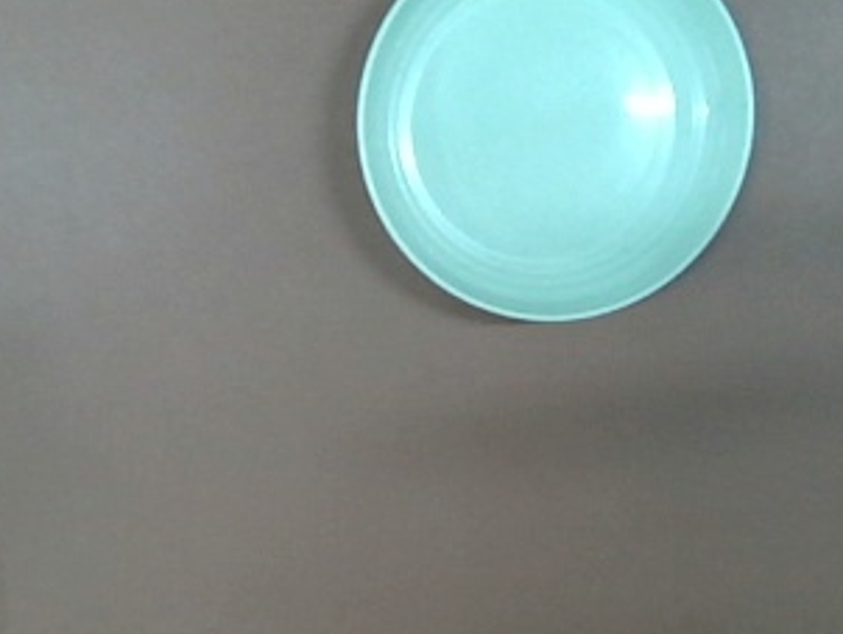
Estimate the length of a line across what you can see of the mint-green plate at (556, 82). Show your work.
Real span ~ 19.7 cm
Edges: (358, 117), (752, 117)
Apparent span = 752 - 358 = 394 px
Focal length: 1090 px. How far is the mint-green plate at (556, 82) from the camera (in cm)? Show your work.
Distance from the camera = focal length * real span / apparent span = 1090 * 19.7 / 394 = 54.5 cm
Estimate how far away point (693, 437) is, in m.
0.588
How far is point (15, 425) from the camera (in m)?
0.582
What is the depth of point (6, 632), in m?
0.601
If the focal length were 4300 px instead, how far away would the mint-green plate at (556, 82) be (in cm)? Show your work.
Distance from the camera = focal length * real span / apparent span = 4300 * 19.7 / 394 = 215.0 cm
